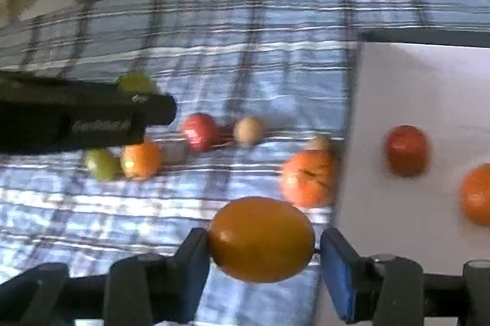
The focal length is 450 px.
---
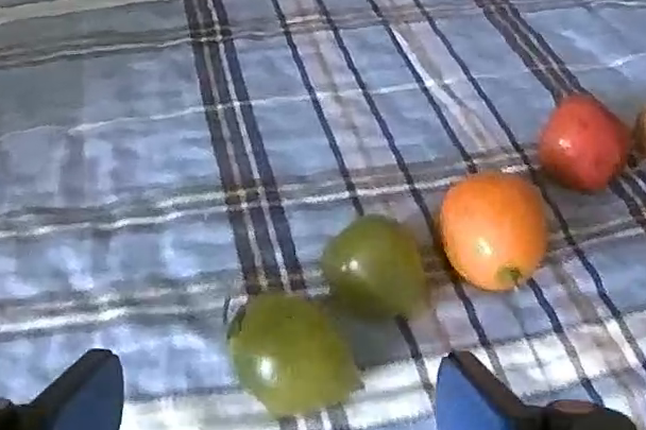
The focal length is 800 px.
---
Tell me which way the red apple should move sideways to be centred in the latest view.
left

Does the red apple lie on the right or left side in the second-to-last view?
right

